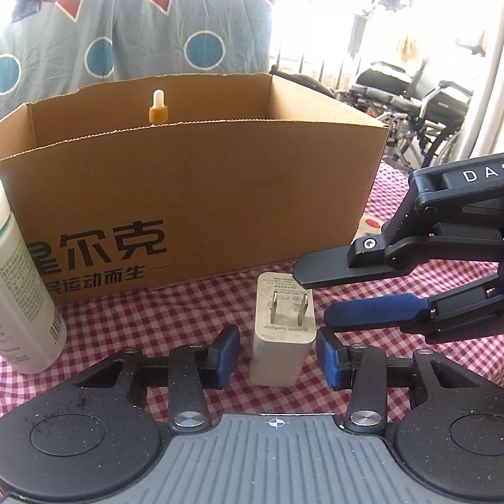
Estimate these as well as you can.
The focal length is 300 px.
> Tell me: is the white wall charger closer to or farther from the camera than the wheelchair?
closer
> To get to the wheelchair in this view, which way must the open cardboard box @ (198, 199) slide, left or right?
right
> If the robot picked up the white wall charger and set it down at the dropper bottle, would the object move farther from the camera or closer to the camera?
farther
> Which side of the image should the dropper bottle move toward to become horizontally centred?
right
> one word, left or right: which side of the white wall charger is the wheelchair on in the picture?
right
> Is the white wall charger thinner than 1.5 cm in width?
no
